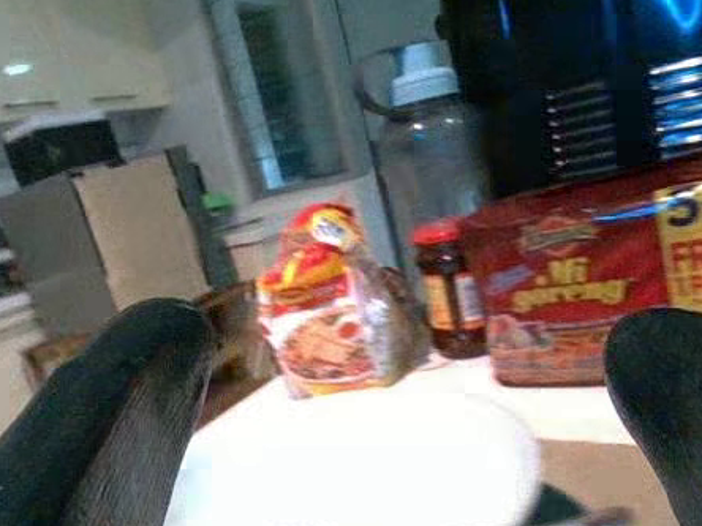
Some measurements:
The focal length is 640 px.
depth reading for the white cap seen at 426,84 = 534 millimetres
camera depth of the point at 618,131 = 541 millimetres
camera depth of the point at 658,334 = 86 millimetres
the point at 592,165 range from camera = 560 millimetres
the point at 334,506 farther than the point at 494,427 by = 44 millimetres
